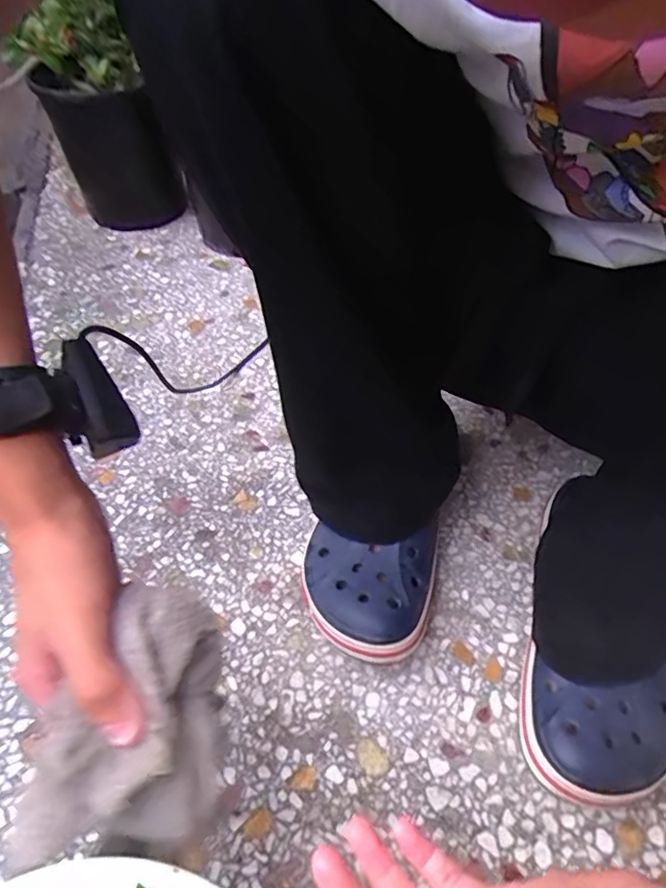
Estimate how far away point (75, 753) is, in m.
0.258
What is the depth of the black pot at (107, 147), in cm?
84.8
